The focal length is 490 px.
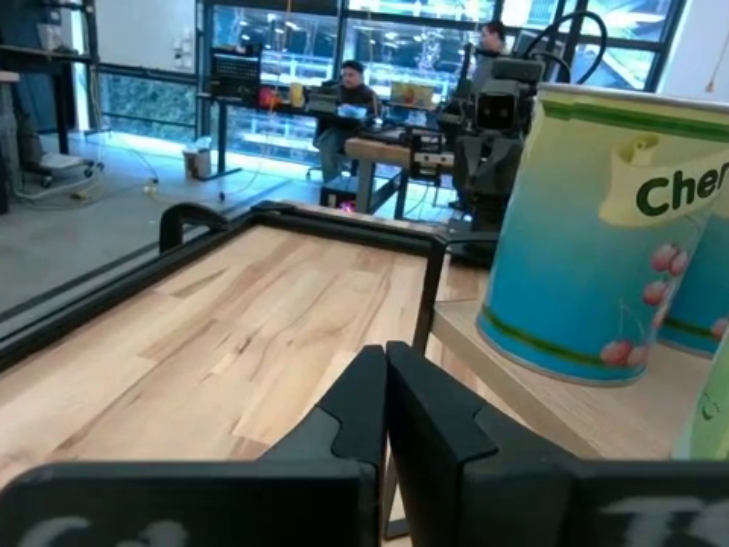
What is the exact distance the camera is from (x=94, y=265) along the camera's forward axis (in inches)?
102.95

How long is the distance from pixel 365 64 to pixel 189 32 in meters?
1.772

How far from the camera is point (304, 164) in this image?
4.972 metres

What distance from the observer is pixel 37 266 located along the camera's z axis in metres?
2.491

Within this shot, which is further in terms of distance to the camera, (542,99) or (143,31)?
(143,31)

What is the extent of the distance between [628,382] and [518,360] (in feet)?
0.129

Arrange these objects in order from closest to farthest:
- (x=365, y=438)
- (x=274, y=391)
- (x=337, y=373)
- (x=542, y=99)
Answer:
(x=365, y=438) < (x=542, y=99) < (x=274, y=391) < (x=337, y=373)

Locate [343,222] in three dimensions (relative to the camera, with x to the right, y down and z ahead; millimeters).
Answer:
(-36, -86, 841)

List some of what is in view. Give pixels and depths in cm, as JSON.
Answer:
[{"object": "teal can", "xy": [593, 228], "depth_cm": 16.9}]

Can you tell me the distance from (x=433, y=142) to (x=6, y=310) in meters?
2.014

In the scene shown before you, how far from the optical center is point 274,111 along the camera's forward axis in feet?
15.051

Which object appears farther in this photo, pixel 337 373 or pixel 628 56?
pixel 628 56

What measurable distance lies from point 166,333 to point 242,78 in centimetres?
453.4

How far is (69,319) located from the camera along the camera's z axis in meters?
0.430

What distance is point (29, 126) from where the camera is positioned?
3.511 metres

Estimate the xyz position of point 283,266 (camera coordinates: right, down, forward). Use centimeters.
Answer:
(-10.8, -0.9, 64.9)

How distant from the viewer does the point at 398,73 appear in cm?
456.4

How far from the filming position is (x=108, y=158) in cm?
479.6
